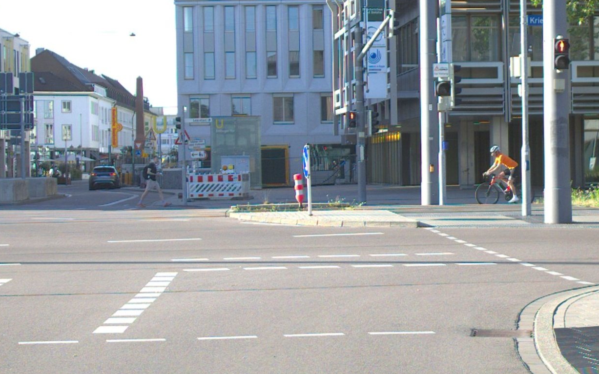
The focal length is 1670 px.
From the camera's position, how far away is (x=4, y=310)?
15.8m

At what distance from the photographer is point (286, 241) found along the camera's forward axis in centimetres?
2569

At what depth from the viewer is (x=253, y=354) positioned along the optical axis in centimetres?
1231

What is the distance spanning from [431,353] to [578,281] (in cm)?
697

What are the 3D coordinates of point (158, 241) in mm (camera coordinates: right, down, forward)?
(-2193, 837, 26146)

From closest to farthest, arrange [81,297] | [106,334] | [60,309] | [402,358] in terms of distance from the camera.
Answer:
[402,358], [106,334], [60,309], [81,297]

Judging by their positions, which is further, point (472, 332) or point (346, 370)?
point (472, 332)

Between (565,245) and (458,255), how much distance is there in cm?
224

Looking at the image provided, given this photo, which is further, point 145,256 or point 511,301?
point 145,256

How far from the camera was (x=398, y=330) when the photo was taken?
45.0 feet

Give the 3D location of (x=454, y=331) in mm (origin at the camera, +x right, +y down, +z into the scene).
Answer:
(1284, 1195, 13835)

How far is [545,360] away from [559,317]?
9.02 ft

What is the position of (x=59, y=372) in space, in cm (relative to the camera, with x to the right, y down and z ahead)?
(-163, 125, 1142)

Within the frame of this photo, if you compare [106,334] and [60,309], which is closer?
[106,334]

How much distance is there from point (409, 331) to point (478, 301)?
9.12 feet

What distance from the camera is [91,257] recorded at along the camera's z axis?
75.9 ft

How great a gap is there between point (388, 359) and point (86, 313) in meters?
4.32

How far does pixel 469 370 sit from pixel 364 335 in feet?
7.03

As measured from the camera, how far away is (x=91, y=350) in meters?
12.6

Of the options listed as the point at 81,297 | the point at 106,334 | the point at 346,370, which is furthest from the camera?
the point at 81,297

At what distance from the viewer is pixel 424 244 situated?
81.3 ft

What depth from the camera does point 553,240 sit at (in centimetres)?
2527

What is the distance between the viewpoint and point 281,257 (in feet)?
74.8
